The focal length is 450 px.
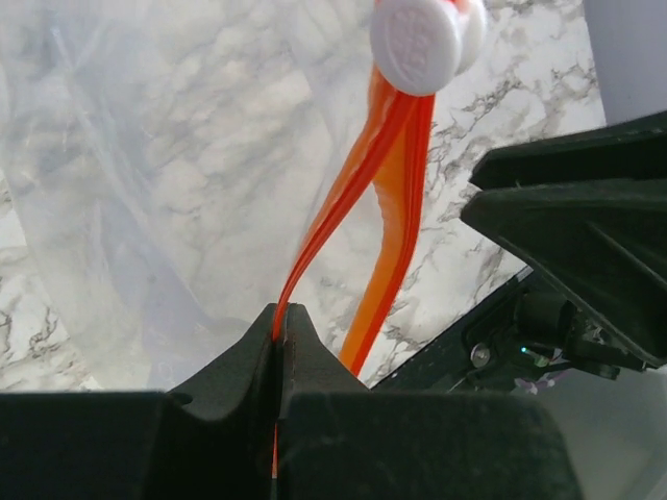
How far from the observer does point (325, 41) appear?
0.398 metres

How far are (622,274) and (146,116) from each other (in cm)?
30.7

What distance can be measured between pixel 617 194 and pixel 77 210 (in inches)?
12.22

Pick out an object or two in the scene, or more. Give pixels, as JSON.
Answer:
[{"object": "white slider", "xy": [422, 42]}]

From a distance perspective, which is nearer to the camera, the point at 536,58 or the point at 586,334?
the point at 586,334

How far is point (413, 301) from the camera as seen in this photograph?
47.4 centimetres

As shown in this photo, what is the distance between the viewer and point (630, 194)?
0.133 metres

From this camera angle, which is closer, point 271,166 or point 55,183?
point 55,183

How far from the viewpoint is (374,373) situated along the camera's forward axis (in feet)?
1.488

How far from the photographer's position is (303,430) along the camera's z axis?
32mm

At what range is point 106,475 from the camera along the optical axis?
0.029m

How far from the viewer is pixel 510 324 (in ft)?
1.780

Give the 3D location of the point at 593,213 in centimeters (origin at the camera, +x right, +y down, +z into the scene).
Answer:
(7.8, -1.1, 14.0)

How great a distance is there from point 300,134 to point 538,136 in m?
0.324

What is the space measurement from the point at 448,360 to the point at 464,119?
26.3 cm

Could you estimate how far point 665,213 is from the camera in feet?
0.434

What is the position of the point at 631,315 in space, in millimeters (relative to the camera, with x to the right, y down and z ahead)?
(98, 22, 155)

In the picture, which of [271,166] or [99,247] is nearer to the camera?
[99,247]
